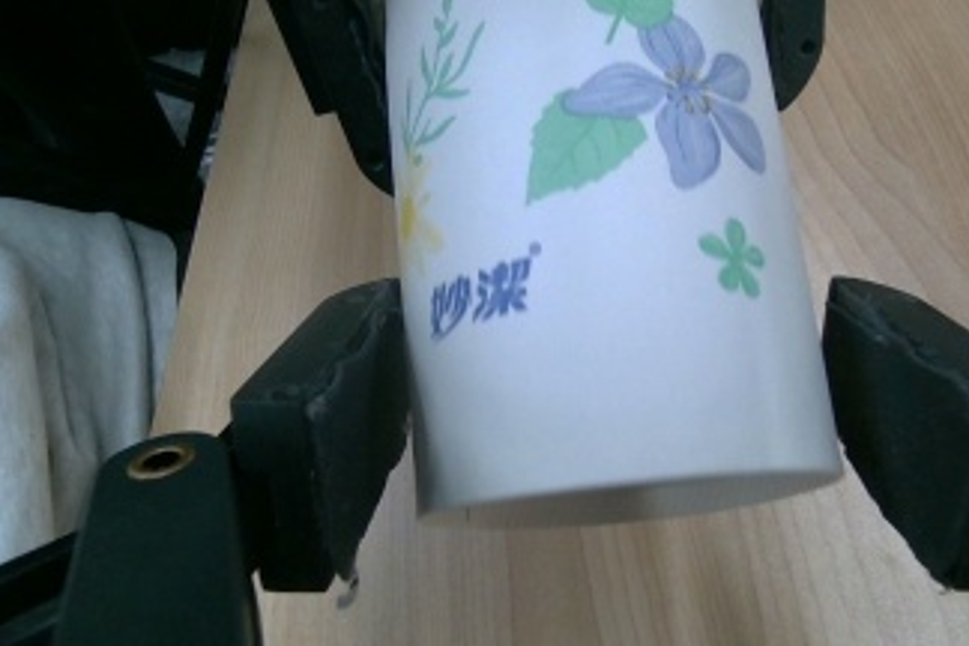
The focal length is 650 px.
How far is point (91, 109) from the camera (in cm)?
34.0
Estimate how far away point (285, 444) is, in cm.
6.6
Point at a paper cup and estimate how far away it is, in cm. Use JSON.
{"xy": [611, 333], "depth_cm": 6.9}
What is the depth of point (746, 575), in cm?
15.5
